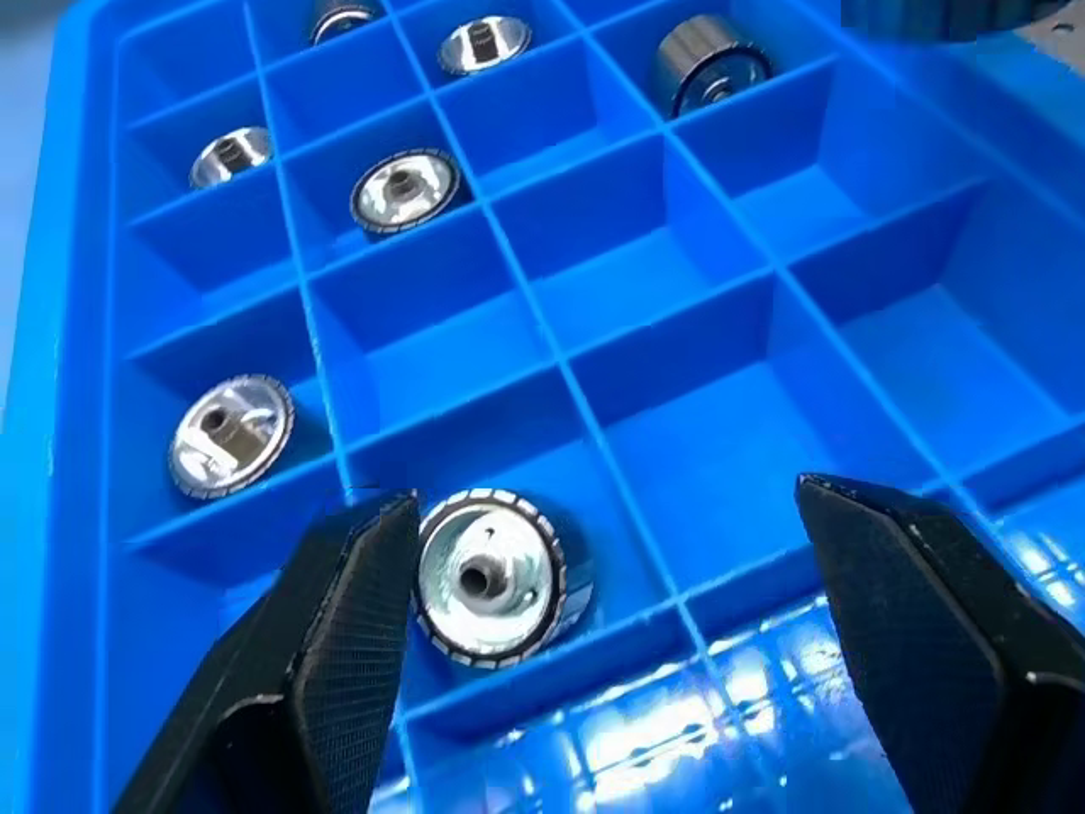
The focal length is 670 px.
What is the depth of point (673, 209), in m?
0.19
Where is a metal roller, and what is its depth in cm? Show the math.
Pixel: (706, 63)
Edges: (655, 82), (746, 41)
Apparent size = sqrt((746 - 655)**2 + (82 - 41)**2) = 100 px
Real size ~ 2.8 cm
Distance from the camera = focal length * real size / apparent size = 670 * 2.8 / 100 = 18.8 cm
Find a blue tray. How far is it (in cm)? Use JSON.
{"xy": [819, 272], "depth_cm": 15.1}
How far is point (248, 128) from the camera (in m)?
0.22
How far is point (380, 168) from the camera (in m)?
0.20
